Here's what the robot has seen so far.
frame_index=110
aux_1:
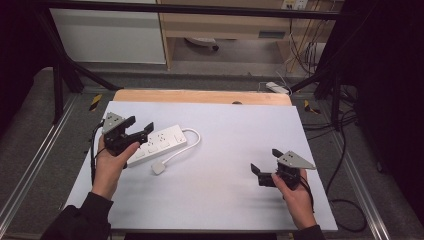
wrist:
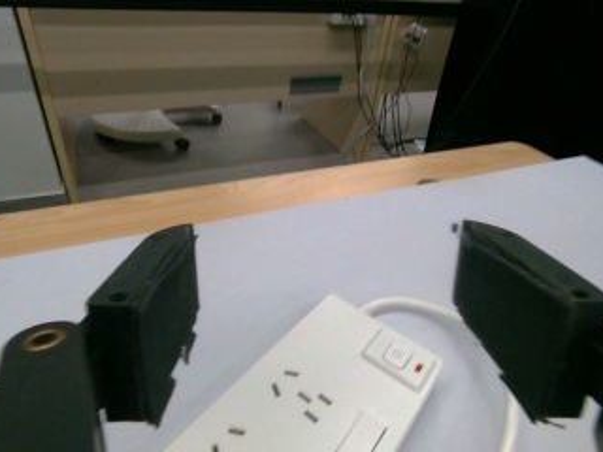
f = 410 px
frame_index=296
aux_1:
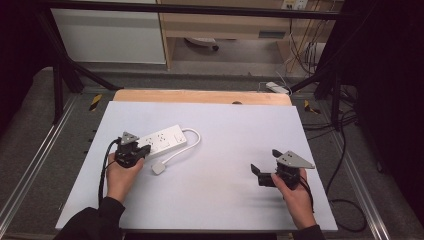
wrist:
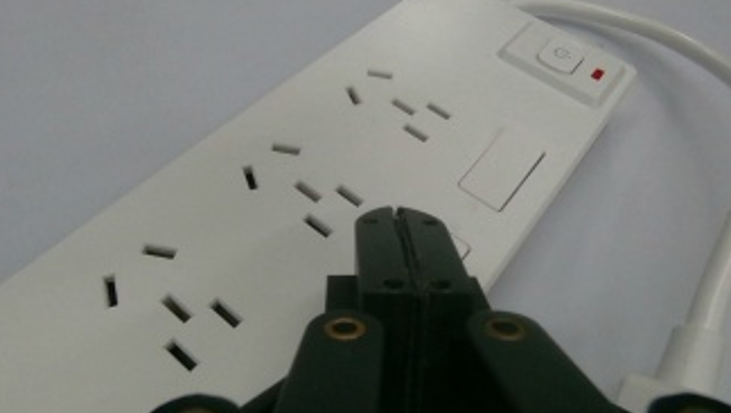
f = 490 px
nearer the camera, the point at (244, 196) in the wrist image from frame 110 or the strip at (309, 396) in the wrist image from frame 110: the strip at (309, 396) in the wrist image from frame 110
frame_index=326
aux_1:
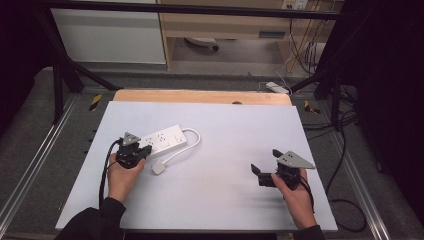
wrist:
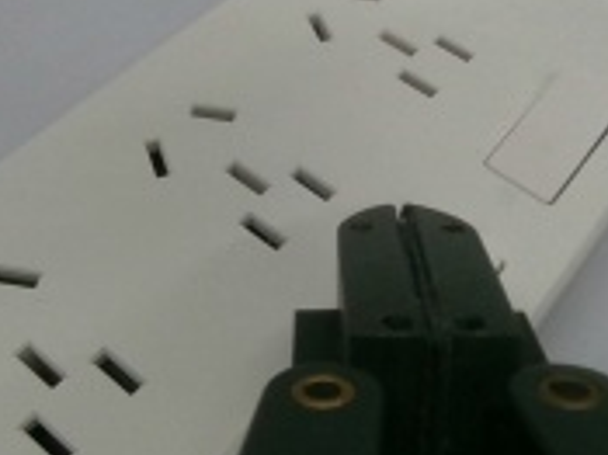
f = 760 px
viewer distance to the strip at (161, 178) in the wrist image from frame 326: 12.7 cm
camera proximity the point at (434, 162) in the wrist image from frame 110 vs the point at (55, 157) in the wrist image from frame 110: the point at (434, 162) in the wrist image from frame 110
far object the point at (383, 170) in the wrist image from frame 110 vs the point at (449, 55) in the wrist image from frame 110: the point at (449, 55) in the wrist image from frame 110
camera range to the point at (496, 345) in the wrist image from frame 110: 8.7 cm
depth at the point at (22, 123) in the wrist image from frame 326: 16.4 cm
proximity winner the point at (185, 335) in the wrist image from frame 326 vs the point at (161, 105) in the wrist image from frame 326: the point at (185, 335) in the wrist image from frame 326
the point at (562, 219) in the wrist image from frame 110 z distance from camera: 44.6 cm
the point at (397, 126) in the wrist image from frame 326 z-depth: 13.6 cm
